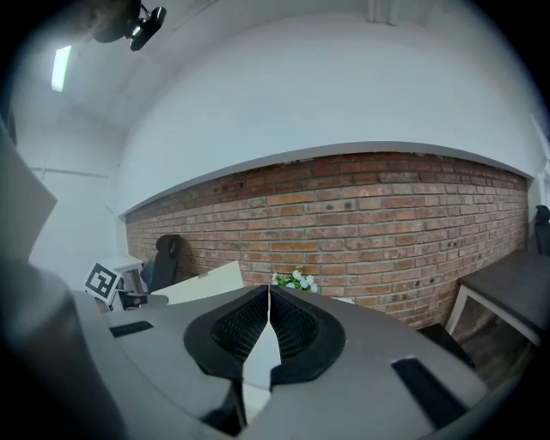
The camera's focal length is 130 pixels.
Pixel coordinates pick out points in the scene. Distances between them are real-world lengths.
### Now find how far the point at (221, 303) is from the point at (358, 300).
About 720mm.

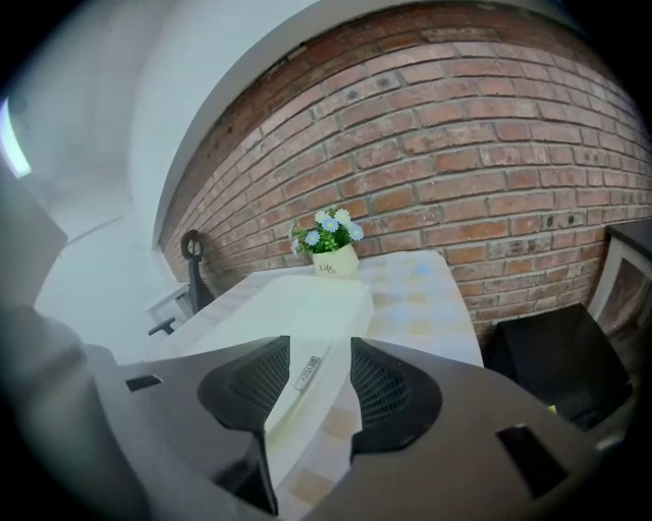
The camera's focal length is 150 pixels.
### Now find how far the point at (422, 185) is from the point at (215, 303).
About 811mm.

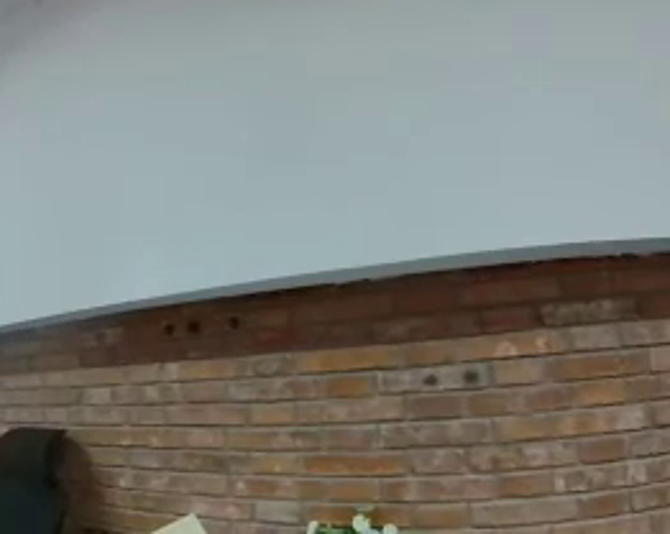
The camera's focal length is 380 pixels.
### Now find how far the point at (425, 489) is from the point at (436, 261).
About 474mm.

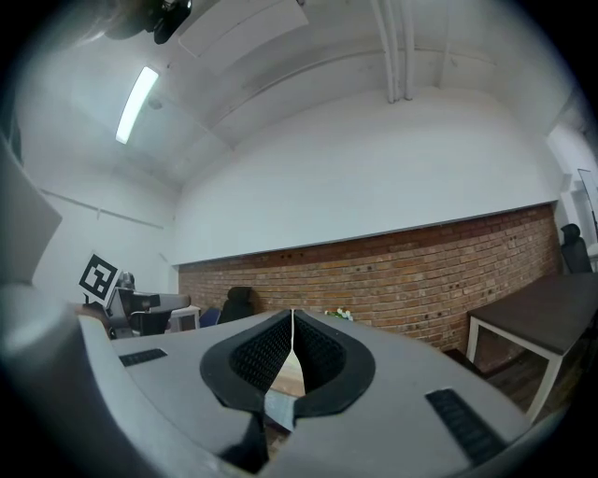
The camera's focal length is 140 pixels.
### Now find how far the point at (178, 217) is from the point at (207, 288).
About 1648mm.

